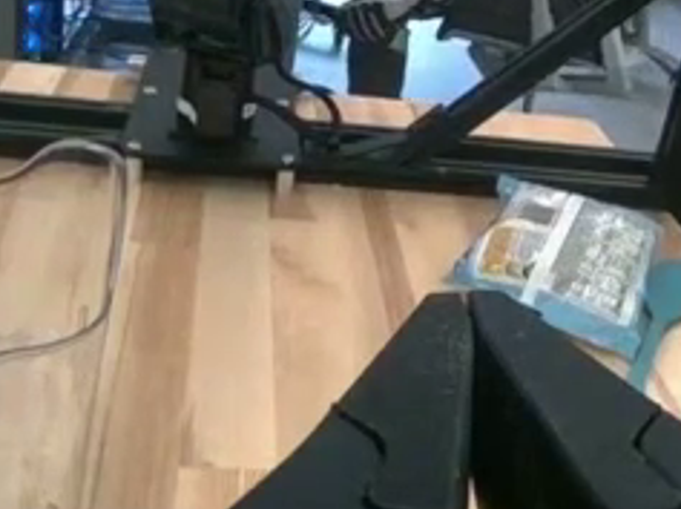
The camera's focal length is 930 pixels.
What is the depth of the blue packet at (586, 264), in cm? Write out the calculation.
True span ≈ 9.8 cm
Edges: (494, 225), (642, 289)
Span in pixels = √((642 - 494)² + (289 - 225)²) = 161 px
Distance = focal length · true span / span in pixels = 930 · 9.8 / 161 = 56.6 cm
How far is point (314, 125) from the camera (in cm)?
72.6
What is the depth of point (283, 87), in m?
0.754
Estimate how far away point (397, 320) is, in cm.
54.6
